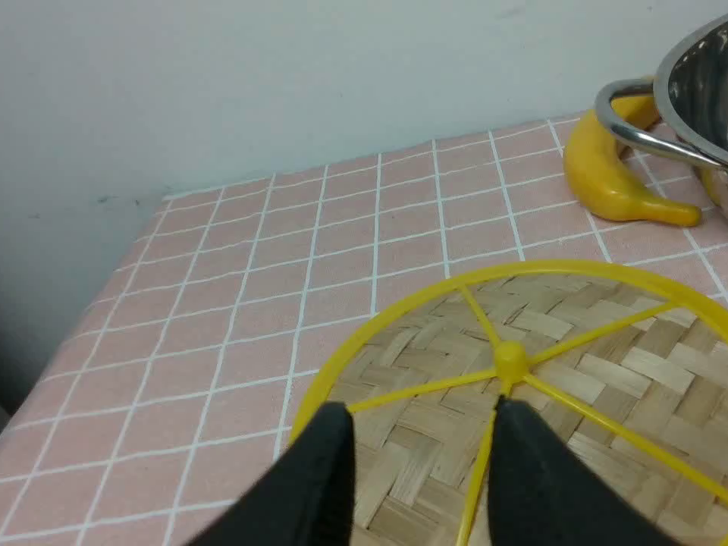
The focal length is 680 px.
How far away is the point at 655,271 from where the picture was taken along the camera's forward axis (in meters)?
0.363

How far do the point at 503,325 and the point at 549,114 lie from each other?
10.82 inches

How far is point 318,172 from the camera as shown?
55.9 centimetres

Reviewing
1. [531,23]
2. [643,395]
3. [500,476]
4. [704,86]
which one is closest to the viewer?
[500,476]

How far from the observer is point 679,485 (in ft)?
0.789

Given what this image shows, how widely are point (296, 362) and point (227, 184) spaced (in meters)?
0.254

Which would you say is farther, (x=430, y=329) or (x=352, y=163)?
(x=352, y=163)

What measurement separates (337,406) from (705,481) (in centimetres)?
18.8

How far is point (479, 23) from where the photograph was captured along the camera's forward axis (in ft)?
1.654

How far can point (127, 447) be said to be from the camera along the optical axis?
36.3 cm

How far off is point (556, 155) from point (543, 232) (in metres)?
0.097

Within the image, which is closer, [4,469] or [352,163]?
[4,469]

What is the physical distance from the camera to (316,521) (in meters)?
0.080

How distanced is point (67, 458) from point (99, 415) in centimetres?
2.9

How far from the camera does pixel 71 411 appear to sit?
0.399 metres

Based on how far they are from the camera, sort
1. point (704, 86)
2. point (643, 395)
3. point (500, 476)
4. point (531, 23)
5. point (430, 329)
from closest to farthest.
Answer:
point (500, 476), point (643, 395), point (430, 329), point (704, 86), point (531, 23)

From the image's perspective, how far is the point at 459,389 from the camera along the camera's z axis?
297 millimetres

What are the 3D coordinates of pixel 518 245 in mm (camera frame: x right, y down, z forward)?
(94, -17, 413)

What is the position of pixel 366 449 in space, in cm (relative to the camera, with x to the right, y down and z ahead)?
(0.1, 7.6, 29.4)

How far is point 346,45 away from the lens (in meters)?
0.520

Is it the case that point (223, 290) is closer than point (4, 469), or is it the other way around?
point (4, 469)

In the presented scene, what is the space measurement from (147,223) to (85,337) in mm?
138

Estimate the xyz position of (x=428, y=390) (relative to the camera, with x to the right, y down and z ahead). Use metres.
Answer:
(0.029, 0.053, 0.304)
